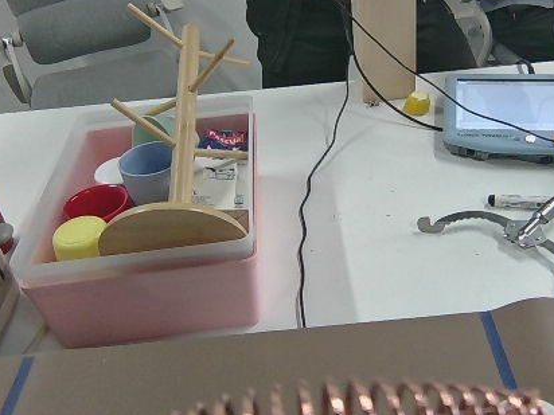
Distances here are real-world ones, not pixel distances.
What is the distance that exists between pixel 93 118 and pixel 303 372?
543 mm

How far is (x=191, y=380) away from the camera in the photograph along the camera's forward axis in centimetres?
52.4

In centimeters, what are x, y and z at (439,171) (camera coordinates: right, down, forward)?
(23.6, -5.3, 89.3)

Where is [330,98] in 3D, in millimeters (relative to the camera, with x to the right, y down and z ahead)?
(95, -195, 1109)

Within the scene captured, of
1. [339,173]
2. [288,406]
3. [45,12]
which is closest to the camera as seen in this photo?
[288,406]

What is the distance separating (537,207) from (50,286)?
23.03 inches

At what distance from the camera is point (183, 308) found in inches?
26.27

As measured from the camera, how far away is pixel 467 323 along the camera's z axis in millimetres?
532

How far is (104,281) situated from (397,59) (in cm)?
63.1

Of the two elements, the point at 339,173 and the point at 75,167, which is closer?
the point at 75,167

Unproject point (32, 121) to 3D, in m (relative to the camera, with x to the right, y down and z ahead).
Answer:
(-0.434, -0.155, 1.155)

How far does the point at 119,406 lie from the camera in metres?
0.515

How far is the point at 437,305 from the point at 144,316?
317 millimetres

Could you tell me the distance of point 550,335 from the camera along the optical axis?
19.99 inches

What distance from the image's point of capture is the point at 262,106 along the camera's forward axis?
3.658ft

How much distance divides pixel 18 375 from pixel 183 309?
17.0cm

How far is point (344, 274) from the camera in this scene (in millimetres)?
750

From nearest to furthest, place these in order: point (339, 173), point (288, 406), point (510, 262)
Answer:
point (288, 406) < point (510, 262) < point (339, 173)

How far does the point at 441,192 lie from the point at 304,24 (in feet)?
1.956

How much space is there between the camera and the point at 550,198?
77.8cm

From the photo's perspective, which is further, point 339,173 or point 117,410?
point 339,173

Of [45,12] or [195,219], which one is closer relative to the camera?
[195,219]

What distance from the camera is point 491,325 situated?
52.5 cm
